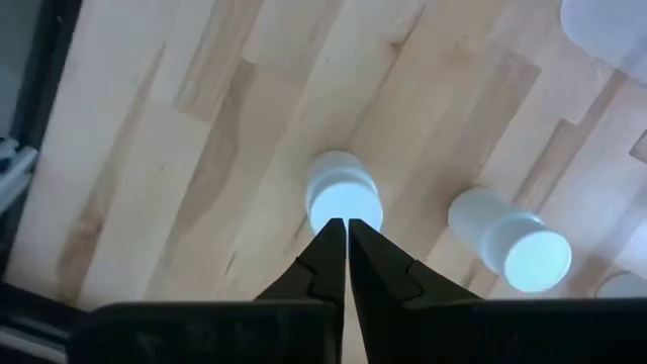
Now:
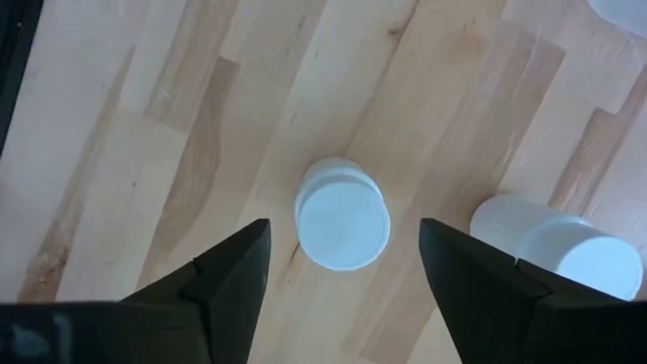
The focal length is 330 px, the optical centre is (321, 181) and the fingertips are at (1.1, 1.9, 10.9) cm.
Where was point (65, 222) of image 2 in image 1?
[100, 197]
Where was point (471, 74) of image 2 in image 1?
[459, 85]
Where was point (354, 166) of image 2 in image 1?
[355, 163]
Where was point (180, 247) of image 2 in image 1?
[200, 223]
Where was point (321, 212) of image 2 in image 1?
[330, 205]
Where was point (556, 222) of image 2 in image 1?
[512, 217]
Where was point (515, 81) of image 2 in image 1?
[496, 93]
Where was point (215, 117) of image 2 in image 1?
[236, 110]
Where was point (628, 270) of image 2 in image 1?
[558, 261]
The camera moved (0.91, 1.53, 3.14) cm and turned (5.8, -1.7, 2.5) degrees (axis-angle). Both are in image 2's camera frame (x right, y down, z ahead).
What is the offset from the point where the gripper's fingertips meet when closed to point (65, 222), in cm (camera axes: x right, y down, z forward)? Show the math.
Same point in image 1: (100, 197)
Lens distortion: small
Corrected for the turn = (100, 197) rotated by (-5.8, 1.7, -2.5) degrees = (113, 240)
Disparity in x = 113 - 65 = 48 px
Pixels from centre = 113 - 321 = -208 px
Depth = (focal length * move right - pixels from centre * move ahead) / disparity = (330 * 0.91 - (-208) * 3.14) / 48 = (300.3 - (-653.12)) / 48 = 953.42 / 48 = 19.9 cm
Right of the camera ~ -15.7 cm
Down from the camera ~ 2.5 cm
Offset = (right, down, depth) - fingertips = (-15.7, 2.5, 19.9) - (1.1, 1.9, 10.9) = (-16.8, 0.6, 9.0) cm
If I closed now, would that point be between the fingertips? no
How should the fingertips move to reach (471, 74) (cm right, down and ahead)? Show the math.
Same point in image 1: (459, 85)
Lens distortion: small
Corrected for the turn = (459, 85) rotated by (-5.8, 1.7, -2.5) degrees = (463, 113)
Disparity in y = 113 - 74 = 39 px
Pixels from centre = 113 - 181 = -68 px
Depth = (focal length * move down - pixels from centre * move ahead) / disparity = (330 * 1.53 - (-68) * 3.14) / 39 = (504.9 - (-213.52)) / 39 = 718.42 / 39 = 18.4 cm
Right of the camera = (x - centre x) * depth / focal length = (471 - 321) * 18.4 / 330 = 8.4 cm
Down from the camera = (y - centre y) * depth / focal length = (74 - 181) * 18.4 / 330 = -6.0 cm
Offset = (right, down, depth) - fingertips = (8.4, -6.0, 18.4) - (1.1, 1.9, 10.9) = (7.3, -7.9, 7.5) cm
If I closed now, would that point be between the fingertips? no
